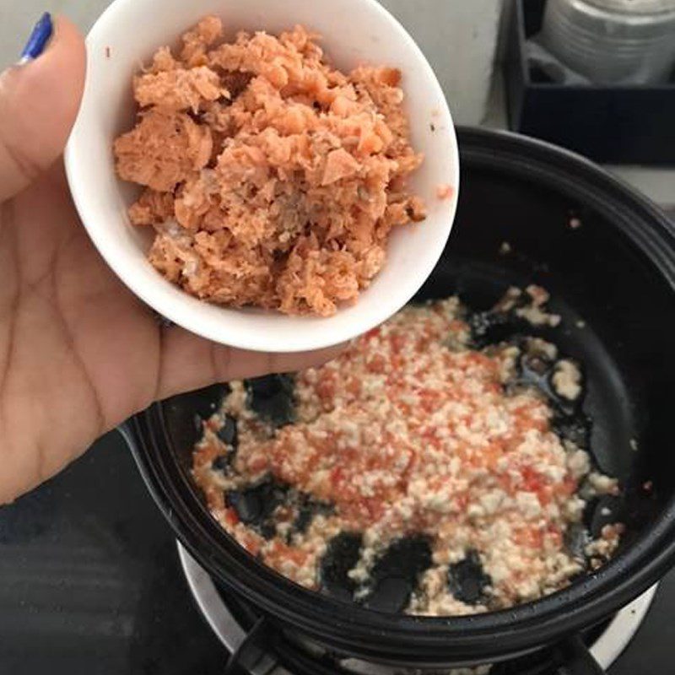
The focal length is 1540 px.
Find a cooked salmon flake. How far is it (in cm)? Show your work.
Position in the image: (268, 170)
Opposite edges: (137, 77), (385, 251)
Size in pixels = sqrt((385 - 137)**2 + (251 - 77)**2) = 303 px
Actual size ~ 7.0 cm
Depth = focal length * actual size / size in pixels = 1540 * 7.0 / 303 = 35.6 cm
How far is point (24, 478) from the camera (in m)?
0.387
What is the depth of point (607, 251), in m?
0.459
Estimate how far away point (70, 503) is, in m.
0.465
